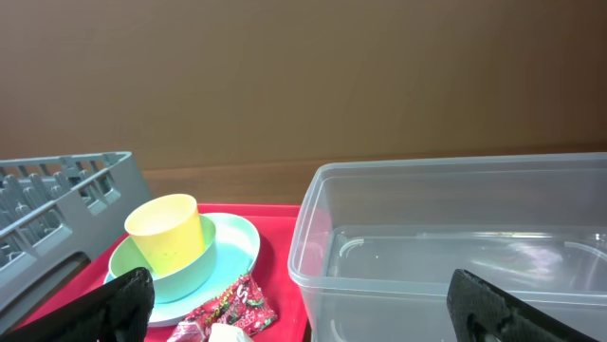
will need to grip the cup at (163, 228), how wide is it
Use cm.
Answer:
6 centimeters
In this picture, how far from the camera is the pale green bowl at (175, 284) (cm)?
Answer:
31 centimeters
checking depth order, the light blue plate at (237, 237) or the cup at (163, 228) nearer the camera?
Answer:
the cup
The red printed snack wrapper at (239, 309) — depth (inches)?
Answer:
11 inches
